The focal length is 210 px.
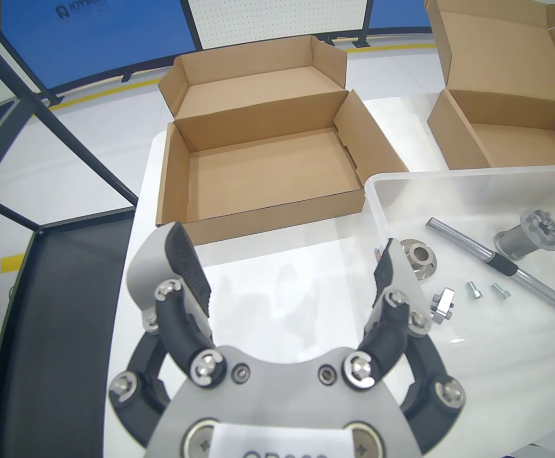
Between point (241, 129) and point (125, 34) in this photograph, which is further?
point (125, 34)

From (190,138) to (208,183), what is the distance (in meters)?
0.096

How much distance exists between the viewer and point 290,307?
0.263 metres

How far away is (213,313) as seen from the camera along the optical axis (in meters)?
0.265

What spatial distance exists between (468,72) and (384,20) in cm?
210.8

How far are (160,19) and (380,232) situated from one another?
2.161m

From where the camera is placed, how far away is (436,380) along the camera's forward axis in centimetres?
6.5

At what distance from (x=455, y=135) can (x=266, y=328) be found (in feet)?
1.379

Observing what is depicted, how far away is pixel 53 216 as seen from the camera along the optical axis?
3.798 feet

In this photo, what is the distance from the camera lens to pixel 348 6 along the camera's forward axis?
1.537 meters

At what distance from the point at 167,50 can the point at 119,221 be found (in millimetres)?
1865

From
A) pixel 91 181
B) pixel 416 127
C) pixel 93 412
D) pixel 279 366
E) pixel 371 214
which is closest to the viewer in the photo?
pixel 279 366

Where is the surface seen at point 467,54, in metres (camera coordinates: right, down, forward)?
(0.370, -0.332, 0.343)

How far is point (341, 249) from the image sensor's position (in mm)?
294

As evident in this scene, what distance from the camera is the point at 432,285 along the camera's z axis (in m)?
0.262

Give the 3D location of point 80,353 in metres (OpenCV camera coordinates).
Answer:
(-0.324, 0.208, 0.327)

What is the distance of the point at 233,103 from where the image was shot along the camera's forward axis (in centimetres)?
38.2

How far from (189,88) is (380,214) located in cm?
49.5

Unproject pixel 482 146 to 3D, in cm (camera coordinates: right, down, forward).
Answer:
(30.5, -12.2, 27.6)

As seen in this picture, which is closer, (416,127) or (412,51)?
(416,127)

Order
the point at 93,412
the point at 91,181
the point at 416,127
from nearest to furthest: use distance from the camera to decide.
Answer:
the point at 93,412 < the point at 416,127 < the point at 91,181

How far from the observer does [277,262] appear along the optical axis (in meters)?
0.291

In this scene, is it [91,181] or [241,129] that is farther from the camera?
[91,181]
